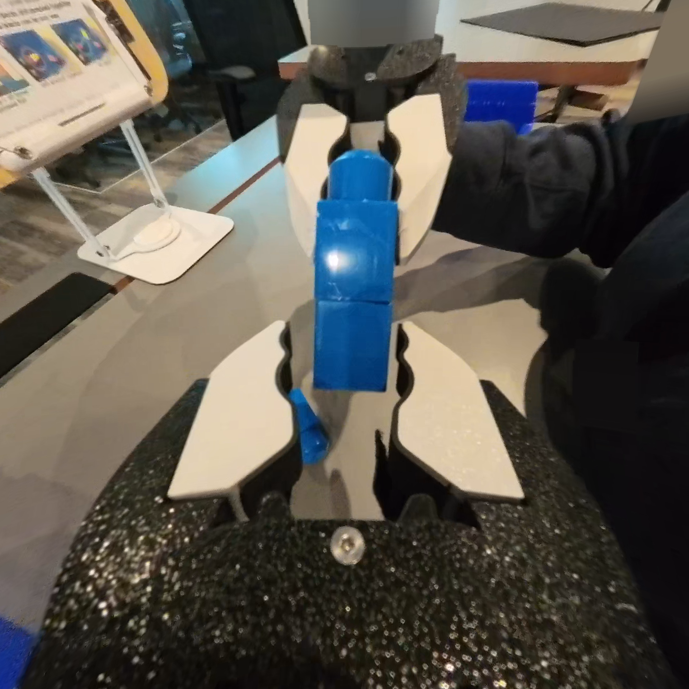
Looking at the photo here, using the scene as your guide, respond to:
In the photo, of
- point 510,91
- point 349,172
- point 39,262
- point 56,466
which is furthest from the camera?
point 39,262

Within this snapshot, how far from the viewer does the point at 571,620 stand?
0.138 ft

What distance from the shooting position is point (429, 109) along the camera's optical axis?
14.3cm

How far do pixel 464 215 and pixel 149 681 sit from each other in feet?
1.045

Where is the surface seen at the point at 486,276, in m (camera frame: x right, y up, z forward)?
(0.177, 0.085, 0.359)

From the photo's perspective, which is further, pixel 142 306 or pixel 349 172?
pixel 142 306

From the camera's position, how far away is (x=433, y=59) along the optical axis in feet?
0.489

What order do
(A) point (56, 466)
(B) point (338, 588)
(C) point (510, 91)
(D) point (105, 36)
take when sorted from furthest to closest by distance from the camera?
(C) point (510, 91) > (D) point (105, 36) > (A) point (56, 466) > (B) point (338, 588)

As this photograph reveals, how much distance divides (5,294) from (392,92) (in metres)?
0.602

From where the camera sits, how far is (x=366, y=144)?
0.572 feet

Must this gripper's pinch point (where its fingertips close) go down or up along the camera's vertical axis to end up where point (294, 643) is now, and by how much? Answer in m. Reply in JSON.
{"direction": "down", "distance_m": 0.050}

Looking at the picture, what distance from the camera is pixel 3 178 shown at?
11.44 inches

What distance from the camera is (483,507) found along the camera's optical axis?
0.195ft

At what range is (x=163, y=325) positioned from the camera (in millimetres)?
363

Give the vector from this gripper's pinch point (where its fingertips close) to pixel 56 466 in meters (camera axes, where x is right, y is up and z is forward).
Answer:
(-0.269, -0.122, 0.125)

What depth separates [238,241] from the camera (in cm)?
45.4

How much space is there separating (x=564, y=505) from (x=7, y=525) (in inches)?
15.58

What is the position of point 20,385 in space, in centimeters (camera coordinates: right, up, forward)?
(-36.7, -4.6, 32.8)

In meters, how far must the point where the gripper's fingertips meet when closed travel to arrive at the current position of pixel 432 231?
0.342

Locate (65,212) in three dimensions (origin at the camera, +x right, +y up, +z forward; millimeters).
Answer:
(-364, 172, 377)

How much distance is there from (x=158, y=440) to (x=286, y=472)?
0.033 meters

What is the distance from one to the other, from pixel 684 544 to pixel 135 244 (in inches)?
25.39

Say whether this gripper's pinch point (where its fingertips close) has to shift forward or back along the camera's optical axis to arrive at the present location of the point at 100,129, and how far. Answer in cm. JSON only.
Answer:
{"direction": "forward", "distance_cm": 21.4}

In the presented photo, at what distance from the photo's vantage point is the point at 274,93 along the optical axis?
126.7 cm

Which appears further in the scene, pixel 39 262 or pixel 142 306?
pixel 39 262

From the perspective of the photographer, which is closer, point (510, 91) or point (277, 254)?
point (277, 254)

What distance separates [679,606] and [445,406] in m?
0.186
